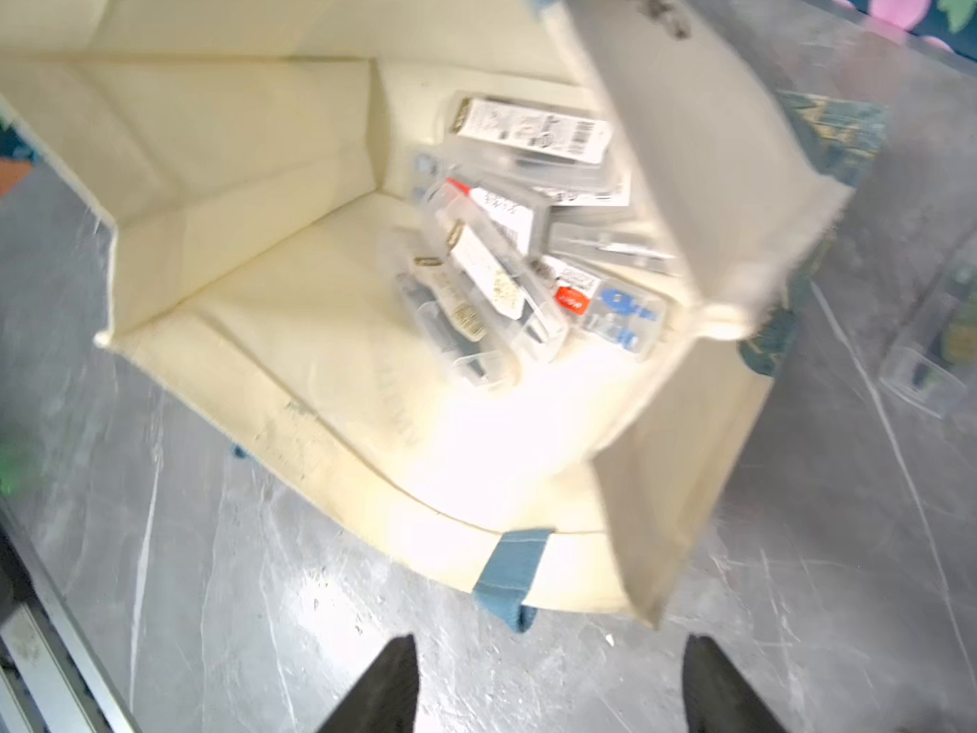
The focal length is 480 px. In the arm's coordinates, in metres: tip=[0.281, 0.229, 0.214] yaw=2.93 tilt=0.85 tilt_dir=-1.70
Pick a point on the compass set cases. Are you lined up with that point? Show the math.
Compass set cases: pixel (482, 273)
Going straight down, the gripper lands at: (566, 622)
Gap right in the picture ~ -0.047 m
Gap up in the picture ~ 0.189 m
Picture right, in the arm's axes = (cos(yaw), sin(yaw)) = (cos(2.93), sin(2.93)) = (-0.978, 0.210)
Picture up, in the arm's axes = (-sin(yaw), cos(yaw)) = (-0.210, -0.978)
Move = gap right * picture right + gap up * picture up = -0.047 * (-0.978, 0.210) + 0.189 * (-0.210, -0.978) = (0.006, -0.195) m
Target = tip + move = (0.281, 0.229) + (0.006, -0.195) = (0.287, 0.034) m
Distance to move = sqrt(0.006**2 + (-0.195)**2) = 0.195 m
Lined up (within 0.02 m)? 0.195 >= 0.02, so no
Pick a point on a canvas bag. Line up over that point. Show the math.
Canvas bag: pixel (247, 200)
Going straight down, the gripper lands at: (566, 622)
Gap right in the picture ~ -0.145 m
Gap up in the picture ~ 0.178 m
Picture right, in the arm's axes = (cos(yaw), sin(yaw)) = (cos(2.93), sin(2.93)) = (-0.978, 0.210)
Picture up, in the arm's axes = (-sin(yaw), cos(yaw)) = (-0.210, -0.978)
Move = gap right * picture right + gap up * picture up = -0.145 * (-0.978, 0.210) + 0.178 * (-0.210, -0.978) = (0.104, -0.205) m
Target = tip + move = (0.281, 0.229) + (0.104, -0.205) = (0.385, 0.024) m
Distance to move = sqrt(0.104**2 + (-0.205)**2) = 0.230 m
Lined up before moving (within 0.02 m)? 0.230 >= 0.02, so no
